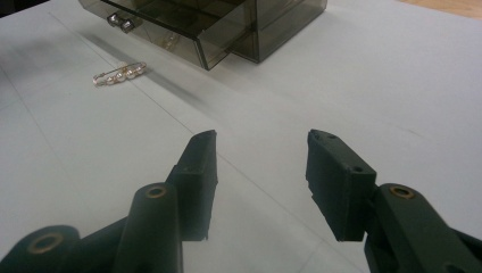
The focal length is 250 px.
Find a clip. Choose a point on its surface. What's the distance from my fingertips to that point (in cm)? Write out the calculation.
Where the fingertips would meet: at (260, 150), depth ~ 11.2 cm
Clip: at (127, 71), depth ~ 25.4 cm
Ahead = object depth - fingertip depth = 25.4 - 11.2 = 14.2 cm
Right of the fingertips ~ -12.5 cm
Down from the fingertips ~ -7.4 cm
Distance = sqrt(ahead**2 + right**2 + down**2) = sqrt(14.2**2 + (-12.5)**2 + (-7.4)**2) = 20.3 cm
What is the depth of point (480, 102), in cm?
19.3
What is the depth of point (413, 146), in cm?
17.5
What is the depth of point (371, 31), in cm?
26.7
